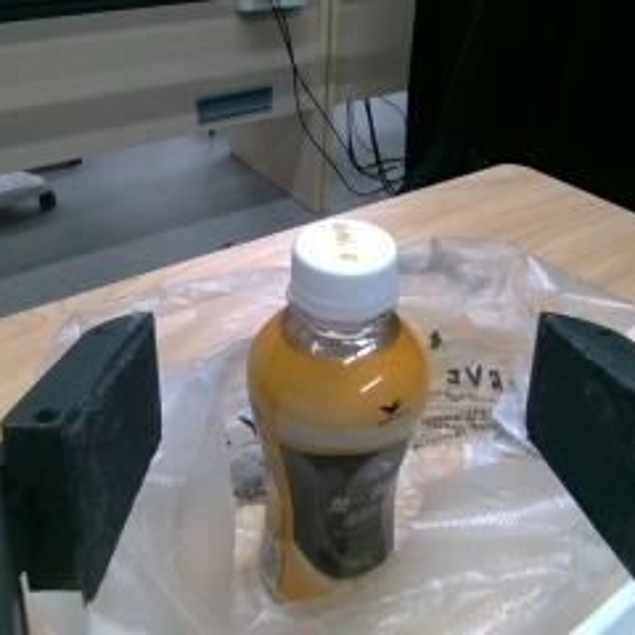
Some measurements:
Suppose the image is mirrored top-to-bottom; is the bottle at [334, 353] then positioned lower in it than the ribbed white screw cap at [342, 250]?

No

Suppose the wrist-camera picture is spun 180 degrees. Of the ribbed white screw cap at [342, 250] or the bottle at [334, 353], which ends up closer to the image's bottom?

The ribbed white screw cap

